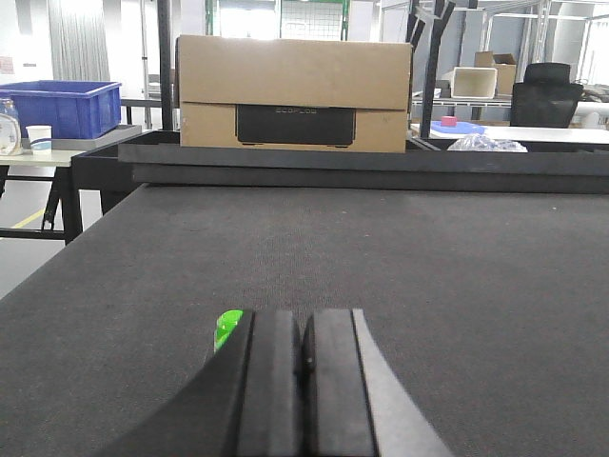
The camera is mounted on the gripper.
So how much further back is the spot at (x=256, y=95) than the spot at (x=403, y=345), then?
roughly 0.565 m
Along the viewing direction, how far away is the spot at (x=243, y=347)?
roughly 0.095 m
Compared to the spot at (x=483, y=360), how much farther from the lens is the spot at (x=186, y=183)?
roughly 0.535 m
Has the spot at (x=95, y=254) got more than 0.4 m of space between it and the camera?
yes
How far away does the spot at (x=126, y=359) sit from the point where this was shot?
roughly 0.387 m
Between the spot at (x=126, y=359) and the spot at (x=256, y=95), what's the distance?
roughly 0.698 m
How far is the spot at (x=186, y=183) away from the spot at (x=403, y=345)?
roughly 0.625 m
